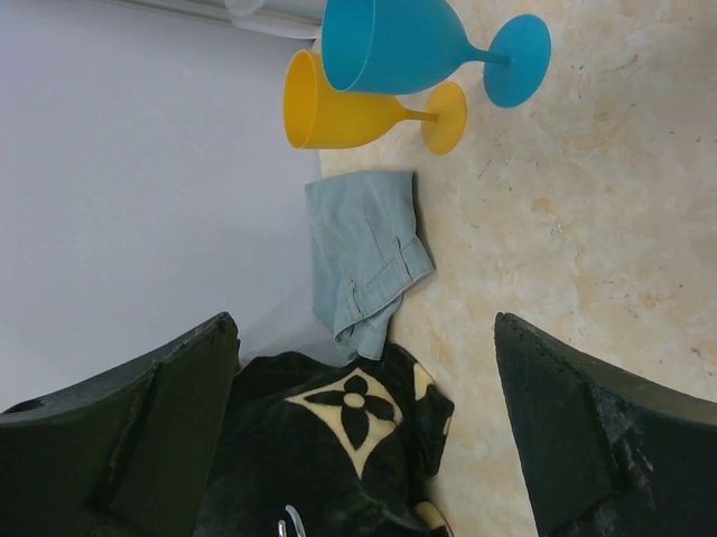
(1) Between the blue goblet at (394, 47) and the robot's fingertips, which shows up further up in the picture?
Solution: the blue goblet at (394, 47)
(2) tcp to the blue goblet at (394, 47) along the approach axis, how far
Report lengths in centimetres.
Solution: 21.2
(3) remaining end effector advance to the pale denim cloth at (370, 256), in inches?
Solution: 11.9
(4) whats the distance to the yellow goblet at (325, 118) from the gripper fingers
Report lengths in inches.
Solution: 10.4
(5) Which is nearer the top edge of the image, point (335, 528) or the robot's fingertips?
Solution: the robot's fingertips
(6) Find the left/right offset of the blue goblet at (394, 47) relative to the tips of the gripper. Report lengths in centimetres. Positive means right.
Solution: 1.7
